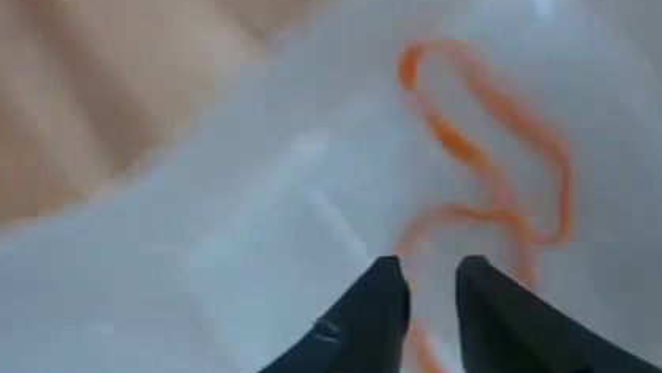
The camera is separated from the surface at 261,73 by 20.0 centimeters.
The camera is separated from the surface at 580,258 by 15.5 centimeters.
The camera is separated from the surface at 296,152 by 19.1 centimeters.
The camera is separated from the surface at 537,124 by 16.4 centimeters.
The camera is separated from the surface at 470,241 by 16.9 centimeters.
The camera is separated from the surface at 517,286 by 8.6 centimeters.
